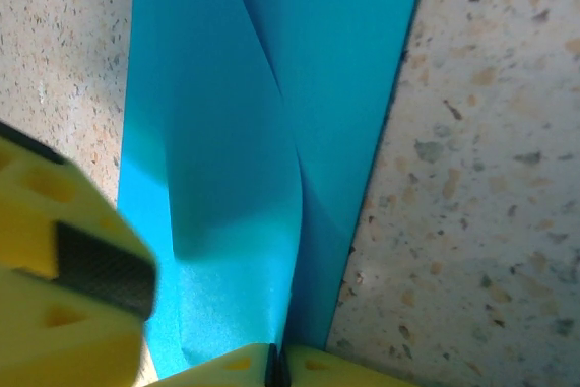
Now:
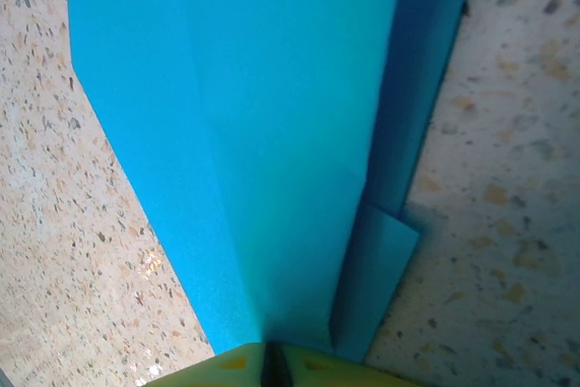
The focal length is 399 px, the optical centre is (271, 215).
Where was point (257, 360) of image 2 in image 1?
on the gripper
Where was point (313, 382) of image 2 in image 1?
on the gripper
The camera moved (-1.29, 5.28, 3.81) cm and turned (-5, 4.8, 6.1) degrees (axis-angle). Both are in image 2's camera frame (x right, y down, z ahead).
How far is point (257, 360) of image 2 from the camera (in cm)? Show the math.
In image 1: it moves with the camera, so can't triangulate
Depth ≈ 7.8 cm
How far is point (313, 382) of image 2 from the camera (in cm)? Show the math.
In image 1: it moves with the camera, so can't triangulate
Depth ≈ 6.9 cm
